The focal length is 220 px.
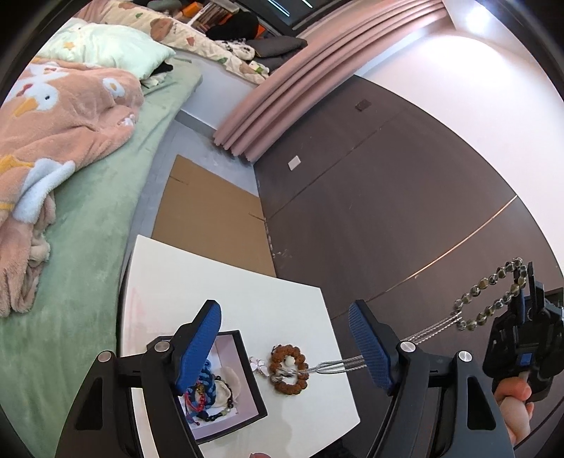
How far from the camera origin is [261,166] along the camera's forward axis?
1711 mm

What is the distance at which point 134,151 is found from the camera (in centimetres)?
34.2

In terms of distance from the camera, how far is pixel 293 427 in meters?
0.261

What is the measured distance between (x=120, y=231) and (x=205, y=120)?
61.06 inches

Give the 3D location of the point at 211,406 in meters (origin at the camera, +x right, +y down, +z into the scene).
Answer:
(-0.089, 0.197, 0.201)

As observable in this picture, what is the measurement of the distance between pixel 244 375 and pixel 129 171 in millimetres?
392

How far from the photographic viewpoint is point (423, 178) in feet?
2.493

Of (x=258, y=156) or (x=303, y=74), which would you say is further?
(x=258, y=156)

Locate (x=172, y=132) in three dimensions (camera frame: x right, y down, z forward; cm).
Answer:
(-76.5, -77.5, 121.4)

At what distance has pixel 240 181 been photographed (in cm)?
152.4

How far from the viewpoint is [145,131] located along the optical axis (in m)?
0.392

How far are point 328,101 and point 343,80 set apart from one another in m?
0.228

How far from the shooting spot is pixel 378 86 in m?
1.067

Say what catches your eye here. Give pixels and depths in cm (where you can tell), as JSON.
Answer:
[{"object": "pink blanket", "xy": [63, 116]}, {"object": "black box", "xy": [251, 385], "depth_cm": 21.9}, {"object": "pink curtain", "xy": [300, 77], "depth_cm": 115.6}, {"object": "dark panelled wall", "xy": [387, 193], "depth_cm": 87.2}, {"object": "white table", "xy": [212, 281], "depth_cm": 33.4}, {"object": "small flower charm", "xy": [259, 365], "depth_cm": 30.3}]

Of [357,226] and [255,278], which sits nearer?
[255,278]

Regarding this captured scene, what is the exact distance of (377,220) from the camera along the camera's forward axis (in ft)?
2.884

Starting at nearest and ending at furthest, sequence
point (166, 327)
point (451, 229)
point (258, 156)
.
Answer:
point (166, 327)
point (451, 229)
point (258, 156)

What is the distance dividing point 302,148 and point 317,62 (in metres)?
0.664
